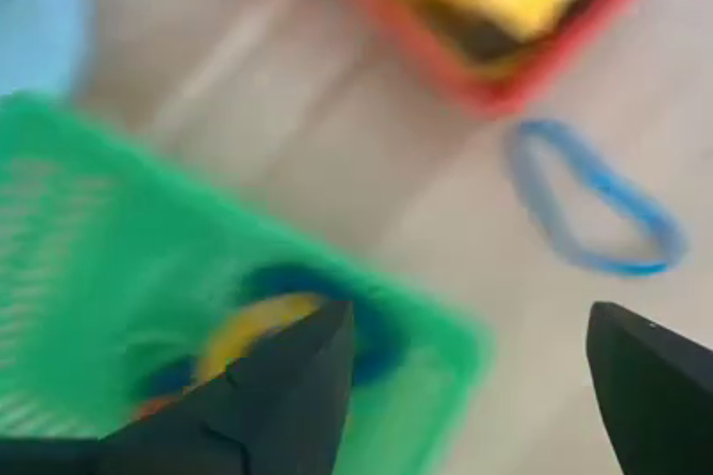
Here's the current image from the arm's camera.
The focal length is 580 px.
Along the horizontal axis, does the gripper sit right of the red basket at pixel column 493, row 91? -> No.
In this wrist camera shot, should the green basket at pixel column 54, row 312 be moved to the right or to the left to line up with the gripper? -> Right.
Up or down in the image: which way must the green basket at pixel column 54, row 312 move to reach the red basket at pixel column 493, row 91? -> Up.
